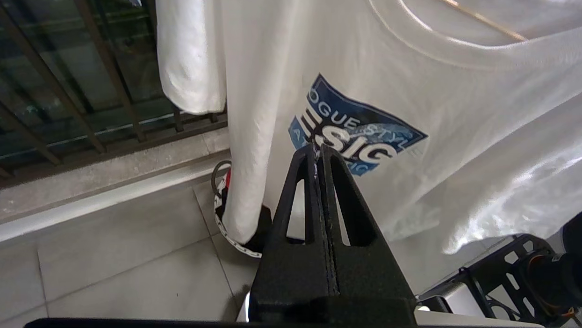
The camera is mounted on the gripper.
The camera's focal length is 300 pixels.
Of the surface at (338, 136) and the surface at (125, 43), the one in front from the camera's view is the surface at (338, 136).
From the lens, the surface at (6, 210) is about 80 cm away.
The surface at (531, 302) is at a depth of 52 cm.
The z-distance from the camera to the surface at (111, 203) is 97 cm.
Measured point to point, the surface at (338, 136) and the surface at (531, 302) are 48 cm apart.
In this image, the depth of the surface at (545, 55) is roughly 21 cm.
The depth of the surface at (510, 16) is 21 cm.
